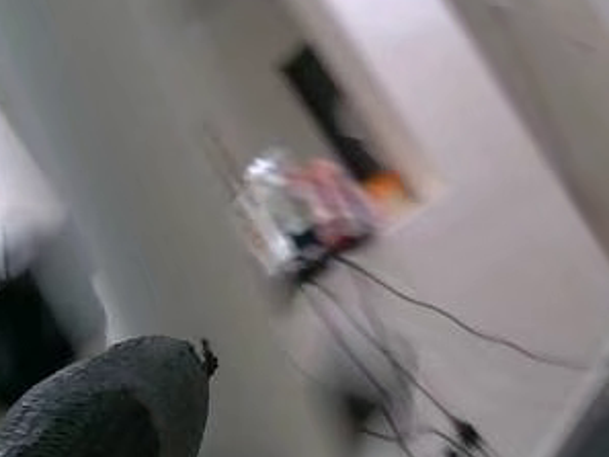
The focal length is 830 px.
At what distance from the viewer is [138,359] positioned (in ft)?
0.297

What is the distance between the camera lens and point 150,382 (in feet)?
0.289

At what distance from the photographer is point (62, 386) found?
83 mm

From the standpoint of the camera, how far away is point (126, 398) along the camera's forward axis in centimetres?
8.2

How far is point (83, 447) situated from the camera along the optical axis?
0.246 ft

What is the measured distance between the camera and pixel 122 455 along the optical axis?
79 millimetres
